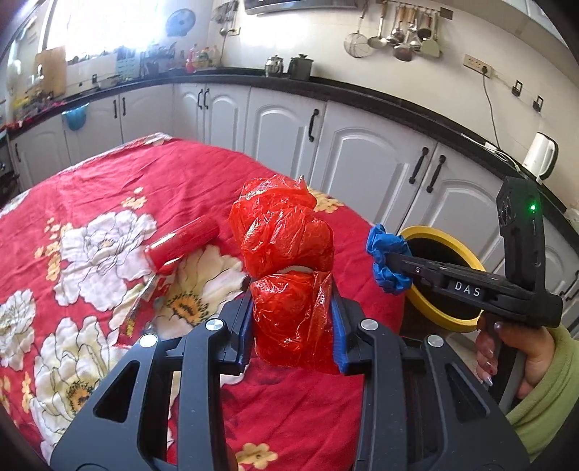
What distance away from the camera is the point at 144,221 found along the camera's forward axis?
0.257 meters

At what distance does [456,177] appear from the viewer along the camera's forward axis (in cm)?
51.2

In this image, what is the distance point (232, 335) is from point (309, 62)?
1.436m

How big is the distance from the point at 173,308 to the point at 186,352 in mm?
143

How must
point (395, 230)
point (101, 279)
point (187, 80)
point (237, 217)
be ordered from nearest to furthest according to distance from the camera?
point (237, 217) < point (101, 279) < point (395, 230) < point (187, 80)

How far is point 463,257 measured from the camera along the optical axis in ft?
1.381

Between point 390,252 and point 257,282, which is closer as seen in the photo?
point 257,282

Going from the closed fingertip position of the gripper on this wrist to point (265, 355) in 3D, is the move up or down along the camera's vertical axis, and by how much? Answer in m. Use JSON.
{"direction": "down", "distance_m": 0.022}

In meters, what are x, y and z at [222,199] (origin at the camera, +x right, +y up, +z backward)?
(-0.100, 0.048, -0.323)

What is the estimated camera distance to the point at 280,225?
108 millimetres

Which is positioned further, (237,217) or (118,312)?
(118,312)

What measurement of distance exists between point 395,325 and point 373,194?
591 mm

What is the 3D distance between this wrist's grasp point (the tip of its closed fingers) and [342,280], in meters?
0.133

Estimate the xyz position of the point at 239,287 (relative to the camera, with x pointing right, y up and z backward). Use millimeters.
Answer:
(-49, -56, -213)

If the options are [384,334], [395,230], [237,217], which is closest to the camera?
[384,334]

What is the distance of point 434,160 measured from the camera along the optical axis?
0.540m

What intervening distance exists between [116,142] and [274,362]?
64.77 inches

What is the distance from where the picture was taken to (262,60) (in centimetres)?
129.4

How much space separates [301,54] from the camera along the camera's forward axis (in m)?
1.117

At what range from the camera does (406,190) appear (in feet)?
2.110

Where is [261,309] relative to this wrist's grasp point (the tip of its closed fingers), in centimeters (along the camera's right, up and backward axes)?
(-1.2, 0.1, 3.9)

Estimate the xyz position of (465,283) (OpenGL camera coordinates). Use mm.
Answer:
(119, -36, -113)

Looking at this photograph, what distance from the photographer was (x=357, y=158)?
70.6cm

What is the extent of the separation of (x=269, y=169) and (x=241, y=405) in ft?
1.211

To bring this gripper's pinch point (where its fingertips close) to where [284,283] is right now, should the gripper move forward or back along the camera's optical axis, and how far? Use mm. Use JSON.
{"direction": "back", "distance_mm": 33}

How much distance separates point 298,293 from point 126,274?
0.204m

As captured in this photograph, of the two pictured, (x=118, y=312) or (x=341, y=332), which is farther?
(x=118, y=312)
